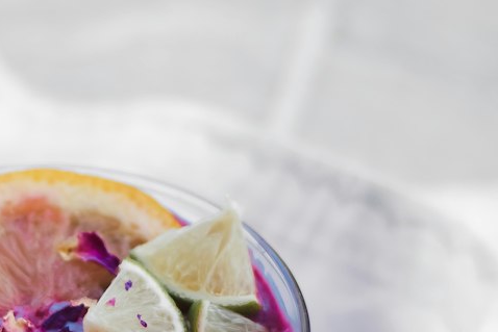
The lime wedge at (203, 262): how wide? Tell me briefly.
I'd put it at 1.0 inches.
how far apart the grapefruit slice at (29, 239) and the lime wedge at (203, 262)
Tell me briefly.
About 1.6 inches apart.
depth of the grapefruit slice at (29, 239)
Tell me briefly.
That's 18.6 inches.
